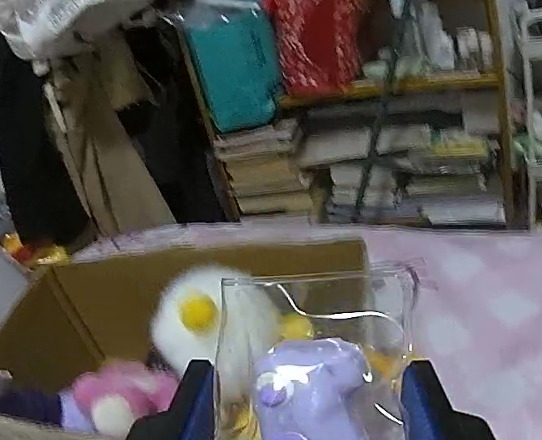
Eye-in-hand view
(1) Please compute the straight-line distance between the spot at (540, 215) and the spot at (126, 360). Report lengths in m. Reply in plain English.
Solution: Straight line: 0.937 metres.
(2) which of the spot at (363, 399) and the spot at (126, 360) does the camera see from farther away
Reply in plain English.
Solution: It's the spot at (126, 360).
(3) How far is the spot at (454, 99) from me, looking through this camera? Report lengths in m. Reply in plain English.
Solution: Roughly 1.048 metres.
